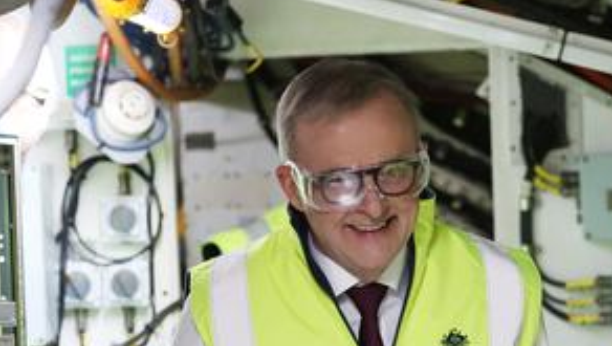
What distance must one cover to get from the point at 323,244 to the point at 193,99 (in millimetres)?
2751

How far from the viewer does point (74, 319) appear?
5.57 metres

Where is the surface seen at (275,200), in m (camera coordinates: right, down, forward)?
(-0.13, 0.12, 5.90)

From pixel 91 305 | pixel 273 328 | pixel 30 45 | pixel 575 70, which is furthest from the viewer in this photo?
pixel 91 305

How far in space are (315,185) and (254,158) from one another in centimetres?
313

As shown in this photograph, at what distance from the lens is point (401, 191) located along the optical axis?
9.03ft

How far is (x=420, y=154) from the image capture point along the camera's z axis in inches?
110

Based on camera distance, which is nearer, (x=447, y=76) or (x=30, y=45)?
(x=30, y=45)

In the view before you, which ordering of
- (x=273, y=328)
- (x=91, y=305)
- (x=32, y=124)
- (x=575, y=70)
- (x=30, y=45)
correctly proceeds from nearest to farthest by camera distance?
1. (x=30, y=45)
2. (x=273, y=328)
3. (x=32, y=124)
4. (x=575, y=70)
5. (x=91, y=305)

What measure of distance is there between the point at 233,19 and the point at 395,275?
7.72 feet

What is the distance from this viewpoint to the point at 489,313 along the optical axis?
2.75 m

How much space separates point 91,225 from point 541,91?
195 centimetres

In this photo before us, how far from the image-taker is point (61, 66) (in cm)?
546

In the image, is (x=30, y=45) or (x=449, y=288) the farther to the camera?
(x=449, y=288)

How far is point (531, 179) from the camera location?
469cm

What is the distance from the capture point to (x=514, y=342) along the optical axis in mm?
2746

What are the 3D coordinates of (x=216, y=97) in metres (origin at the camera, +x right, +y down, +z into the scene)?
(-0.38, -0.33, 5.96)

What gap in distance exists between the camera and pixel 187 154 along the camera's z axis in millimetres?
5914

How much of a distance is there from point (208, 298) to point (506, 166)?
2160 millimetres

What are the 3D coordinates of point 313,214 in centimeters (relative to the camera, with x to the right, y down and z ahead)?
(2, 9, 280)

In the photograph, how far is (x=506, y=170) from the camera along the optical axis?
471cm

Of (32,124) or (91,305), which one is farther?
(91,305)

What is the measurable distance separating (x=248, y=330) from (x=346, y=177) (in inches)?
14.2
